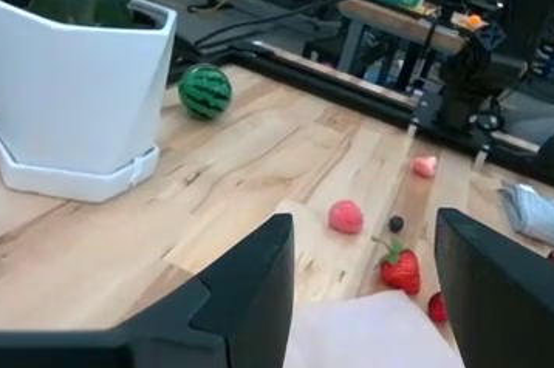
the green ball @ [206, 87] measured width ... 5.9 centimeters
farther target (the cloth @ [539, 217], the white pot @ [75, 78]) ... the cloth
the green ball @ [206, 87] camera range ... 56.8 centimeters
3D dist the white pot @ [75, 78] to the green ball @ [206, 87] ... 23.3 centimeters
